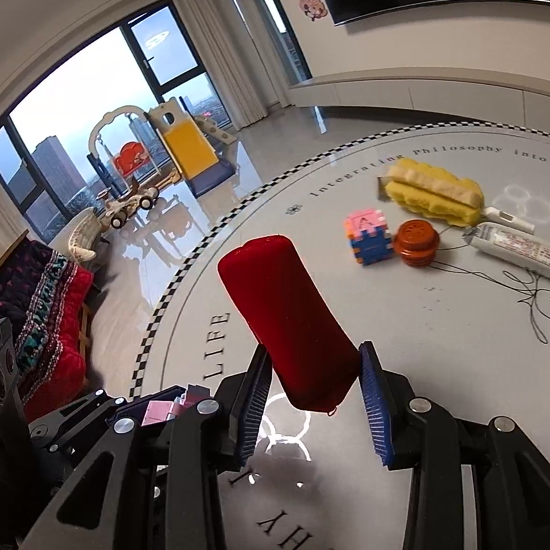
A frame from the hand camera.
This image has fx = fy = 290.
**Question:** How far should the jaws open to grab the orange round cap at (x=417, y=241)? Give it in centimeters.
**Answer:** 4 centimetres

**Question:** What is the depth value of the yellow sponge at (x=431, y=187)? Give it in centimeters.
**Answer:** 26 centimetres

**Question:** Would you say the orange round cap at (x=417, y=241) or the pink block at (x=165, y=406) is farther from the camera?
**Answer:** the orange round cap

